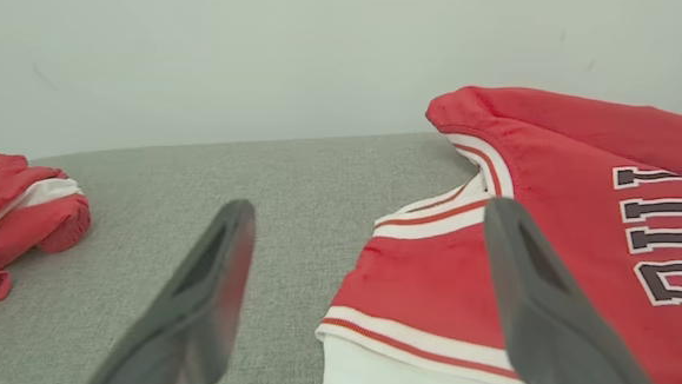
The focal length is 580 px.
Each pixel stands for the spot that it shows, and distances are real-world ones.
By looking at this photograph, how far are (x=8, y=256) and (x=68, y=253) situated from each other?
3.2cm

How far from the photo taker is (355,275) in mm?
283

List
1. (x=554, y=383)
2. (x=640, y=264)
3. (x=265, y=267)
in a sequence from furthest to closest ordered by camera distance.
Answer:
(x=265, y=267) > (x=640, y=264) > (x=554, y=383)

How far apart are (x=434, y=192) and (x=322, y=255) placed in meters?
0.093

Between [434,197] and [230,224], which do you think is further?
[434,197]

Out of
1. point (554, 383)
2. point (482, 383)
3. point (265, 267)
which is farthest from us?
point (265, 267)

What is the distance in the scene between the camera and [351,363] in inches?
9.50

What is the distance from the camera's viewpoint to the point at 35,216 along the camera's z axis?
0.329 m

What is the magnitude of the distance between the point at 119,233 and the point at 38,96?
357 millimetres

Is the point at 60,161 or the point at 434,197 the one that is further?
the point at 60,161

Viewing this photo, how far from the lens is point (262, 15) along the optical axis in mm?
586

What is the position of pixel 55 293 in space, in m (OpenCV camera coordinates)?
(-0.154, 0.055, 0.310)

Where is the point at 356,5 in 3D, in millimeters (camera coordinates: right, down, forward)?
(16, -188, 580)

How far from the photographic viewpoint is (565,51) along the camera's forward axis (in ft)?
1.958

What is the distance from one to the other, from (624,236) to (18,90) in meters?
0.615

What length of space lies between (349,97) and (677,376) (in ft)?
1.531

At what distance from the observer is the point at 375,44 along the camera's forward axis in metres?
0.596

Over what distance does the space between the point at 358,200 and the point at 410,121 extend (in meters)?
0.292

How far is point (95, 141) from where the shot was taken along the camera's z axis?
651 mm

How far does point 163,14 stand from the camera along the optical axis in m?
0.587

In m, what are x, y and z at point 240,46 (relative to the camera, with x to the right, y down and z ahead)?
(-0.104, -0.151, 0.600)

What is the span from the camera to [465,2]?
1.892ft

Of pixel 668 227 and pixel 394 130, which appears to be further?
pixel 394 130
